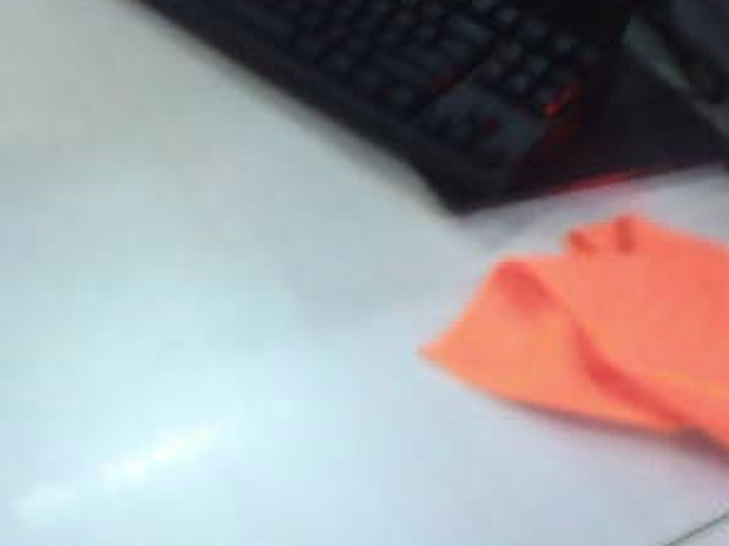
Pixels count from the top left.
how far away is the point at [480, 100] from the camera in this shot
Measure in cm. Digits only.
67.8
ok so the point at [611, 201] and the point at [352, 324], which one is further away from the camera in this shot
point at [611, 201]
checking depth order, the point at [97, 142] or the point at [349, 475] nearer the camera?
point at [349, 475]
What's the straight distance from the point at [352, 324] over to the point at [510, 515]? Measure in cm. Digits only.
13.6
